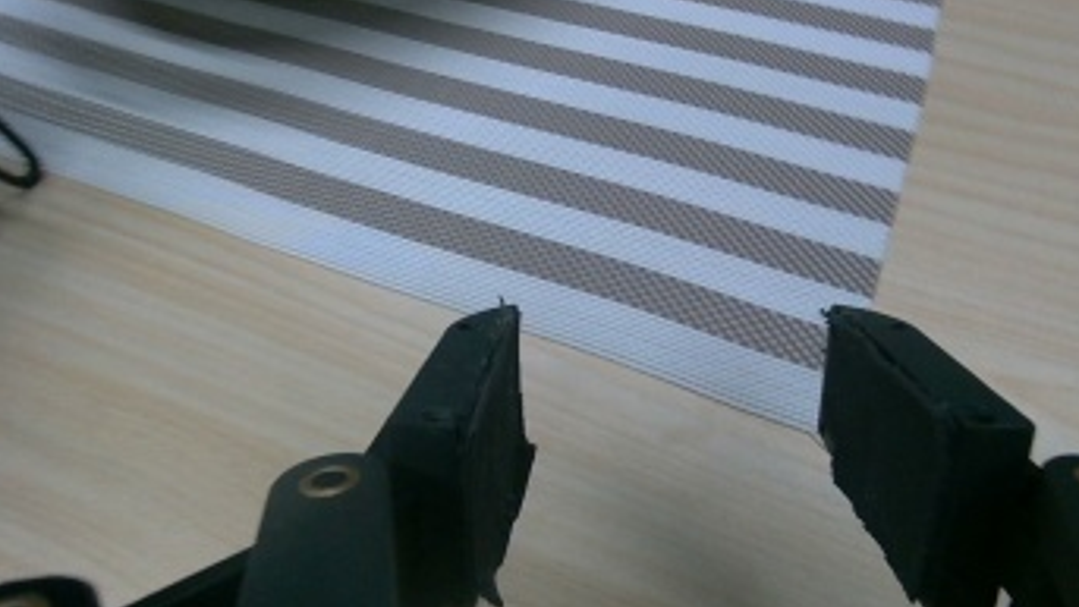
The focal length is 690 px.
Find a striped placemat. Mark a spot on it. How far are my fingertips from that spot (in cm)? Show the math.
Where the fingertips would meet: pixel (666, 350), depth ≈ 11.2 cm
Striped placemat: pixel (577, 127), depth ≈ 19.1 cm
Ahead = object depth - fingertip depth = 19.1 - 11.2 = 7.9 cm
Right of the fingertips ≈ -1.9 cm
Down from the fingertips ≈ -5.8 cm
Distance = sqrt(ahead^2 + right^2 + down^2) = sqrt(7.9^2 + (-1.9)^2 + (-5.8)^2) = 10.0 cm
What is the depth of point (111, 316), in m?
0.17
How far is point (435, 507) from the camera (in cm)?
6.9
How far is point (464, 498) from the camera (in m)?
0.07
